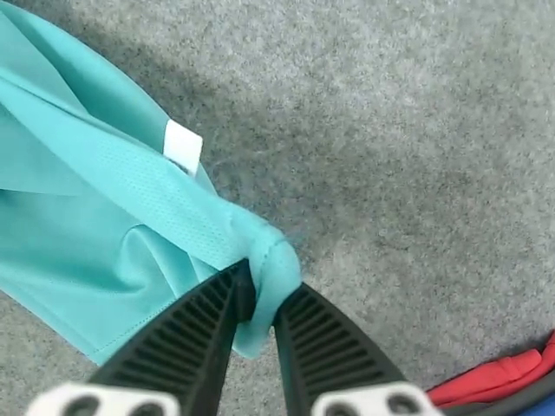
Question: Would the teal shirt located at [105, 225] be more than 10 cm from the camera in this shot?
Answer: yes

Question: From the camera, how far is the point at [191, 230]?
Answer: It's roughly 15 cm from the lens.

Question: Quick one: depth of the point at [148, 110]?
Answer: Close to 19 cm.

Question: Tell me how far into the scene the point at [406, 272] sits, measured from the camera.
Answer: Maybe 27 cm.

Question: Which is nearer to the camera, would you say: the point at [116, 370] or the point at [215, 72]?
Answer: The point at [116, 370] sits closer.

Question: Would you say the point at [375, 30] sits under 9.8 cm away from the camera?
Answer: no

Question: Camera-to-point at [192, 83] range?
Answer: Estimated at 23 cm.

Question: Give an estimate of the distance between the point at [406, 272] and the teal shirt located at [105, 225].
Answer: About 19 cm apart.

